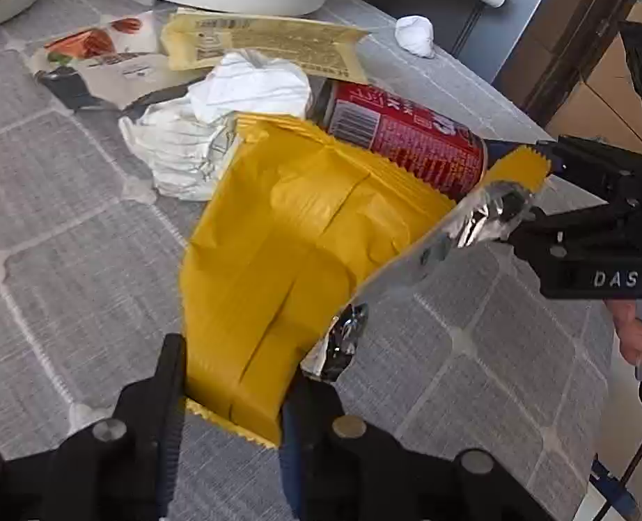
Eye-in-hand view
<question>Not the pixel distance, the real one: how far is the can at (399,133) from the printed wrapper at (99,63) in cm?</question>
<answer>Going straight from the can at (399,133) to the printed wrapper at (99,63) covers 13.9 cm.</answer>
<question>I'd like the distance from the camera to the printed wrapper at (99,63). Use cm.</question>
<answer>The printed wrapper at (99,63) is at a depth of 15.9 cm.</answer>
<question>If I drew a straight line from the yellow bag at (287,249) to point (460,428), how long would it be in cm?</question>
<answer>The estimated distance from point (460,428) to the yellow bag at (287,249) is 11.4 cm.</answer>
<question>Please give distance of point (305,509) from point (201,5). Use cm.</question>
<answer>The Euclidean distance from point (305,509) to point (201,5) measures 30.4 cm.</answer>
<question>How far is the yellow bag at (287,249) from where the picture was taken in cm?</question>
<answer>The z-distance from the camera to the yellow bag at (287,249) is 11.1 cm.</answer>
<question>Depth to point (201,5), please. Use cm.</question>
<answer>From where the picture was taken, point (201,5) is about 25.7 cm away.</answer>
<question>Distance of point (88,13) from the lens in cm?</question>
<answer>The distance from the camera to point (88,13) is 22.9 cm.</answer>
